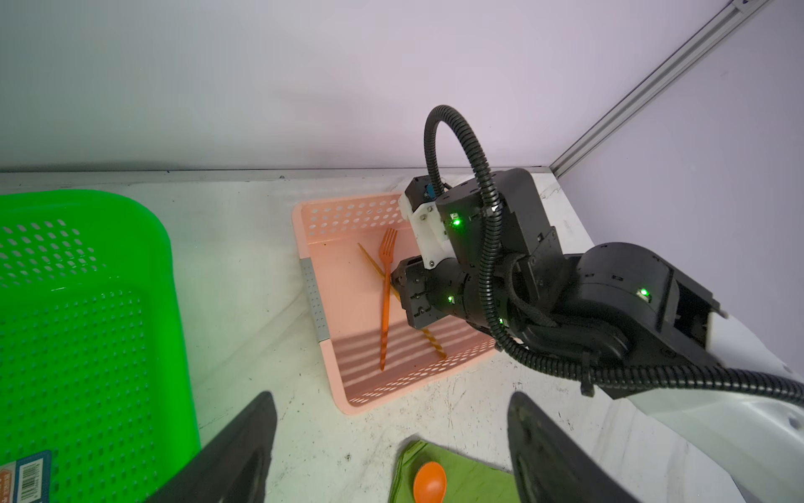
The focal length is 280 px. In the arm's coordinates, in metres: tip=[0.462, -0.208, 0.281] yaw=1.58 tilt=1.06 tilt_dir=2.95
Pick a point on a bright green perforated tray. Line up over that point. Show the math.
Bright green perforated tray: at (96, 397)
Going straight down, the gripper lands at: (310, 431)
Offset right in the picture ~ -0.189 m
Offset up in the picture ~ 0.024 m
Picture right, in the arm's axes = (cos(yaw), sin(yaw)) = (cos(1.58), sin(1.58)) = (-0.009, 1.000)
Picture up, in the arm's axes = (-sin(yaw), cos(yaw)) = (-1.000, -0.009)
Move = offset right * picture right + offset up * picture up = -0.189 * (-0.009, 1.000) + 0.024 * (-1.000, -0.009) = (-0.022, -0.189) m
Goal = tip + move = (0.462, -0.208) + (-0.022, -0.189) = (0.440, -0.397) m
Length of the move = sqrt((-0.022)**2 + (-0.189)**2) = 0.190 m
Lined up before the move (within 0.02 m)? 0.190 >= 0.02, so no
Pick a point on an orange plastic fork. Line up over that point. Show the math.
Orange plastic fork: at (389, 239)
Going straight down, the gripper lands at: (310, 431)
Offset right in the picture ~ 0.080 m
Offset up in the picture ~ 0.229 m
Picture right, in the arm's axes = (cos(yaw), sin(yaw)) = (cos(1.58), sin(1.58)) = (-0.009, 1.000)
Picture up, in the arm's axes = (-sin(yaw), cos(yaw)) = (-1.000, -0.009)
Move = offset right * picture right + offset up * picture up = 0.080 * (-0.009, 1.000) + 0.229 * (-1.000, -0.009) = (-0.230, 0.078) m
Goal = tip + move = (0.462, -0.208) + (-0.230, 0.078) = (0.232, -0.130) m
Length of the move = sqrt((-0.230)**2 + 0.078**2) = 0.243 m
Lined up before the move (within 0.02 m)? 0.243 >= 0.02, so no
